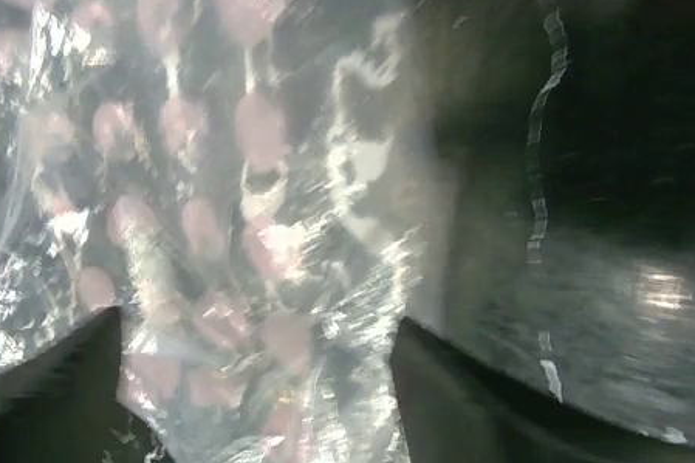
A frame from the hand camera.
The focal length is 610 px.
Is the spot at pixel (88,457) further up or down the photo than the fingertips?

down

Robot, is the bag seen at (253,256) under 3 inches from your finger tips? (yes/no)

no

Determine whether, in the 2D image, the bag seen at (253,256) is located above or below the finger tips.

above

